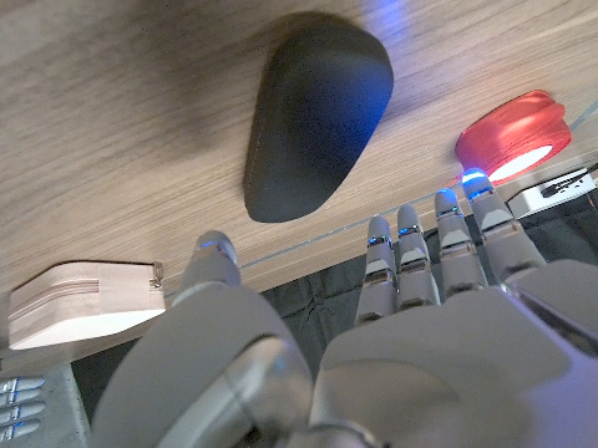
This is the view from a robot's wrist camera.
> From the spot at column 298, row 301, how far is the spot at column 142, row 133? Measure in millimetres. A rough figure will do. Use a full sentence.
The spot at column 298, row 301 and the spot at column 142, row 133 are 650 mm apart.
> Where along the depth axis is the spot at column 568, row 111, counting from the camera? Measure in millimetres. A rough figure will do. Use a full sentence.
The distance between the camera and the spot at column 568, row 111 comes out to 281 mm.
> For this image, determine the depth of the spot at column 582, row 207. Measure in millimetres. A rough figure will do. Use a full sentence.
The spot at column 582, row 207 lies at roughly 667 mm from the camera.
